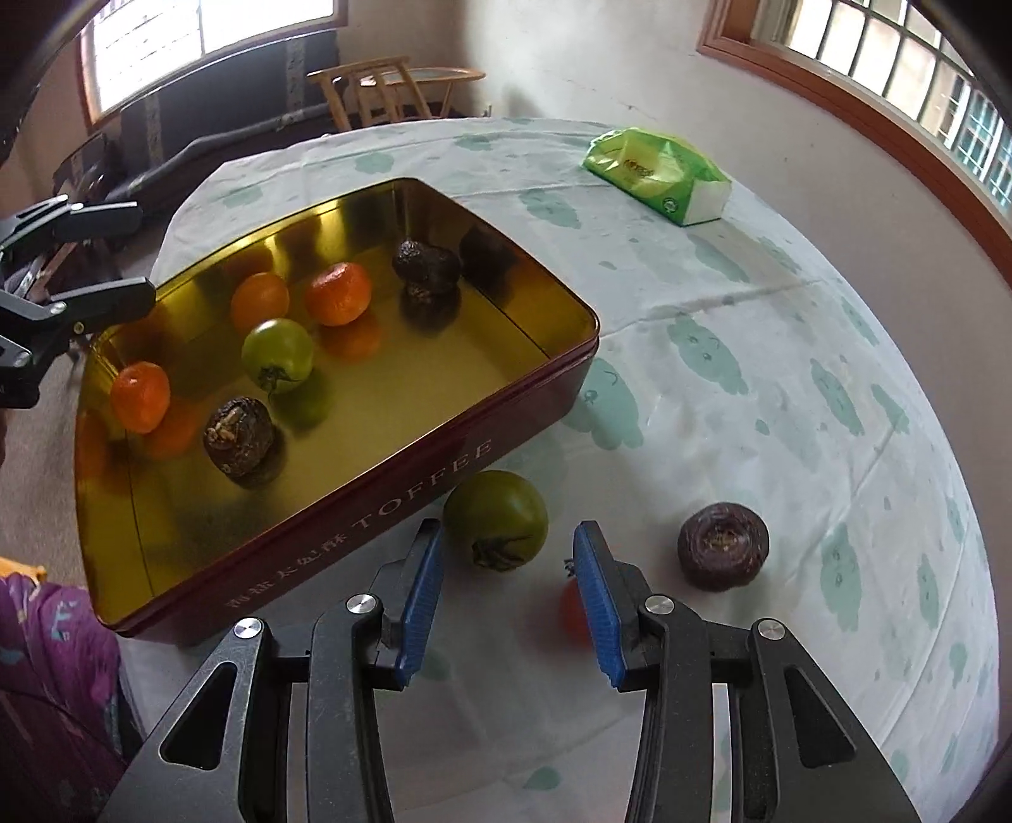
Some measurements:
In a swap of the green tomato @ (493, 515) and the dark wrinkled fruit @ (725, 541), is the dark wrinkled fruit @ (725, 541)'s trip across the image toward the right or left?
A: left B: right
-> A: left
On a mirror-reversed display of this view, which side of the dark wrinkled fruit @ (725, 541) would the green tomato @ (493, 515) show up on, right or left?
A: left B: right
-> B: right
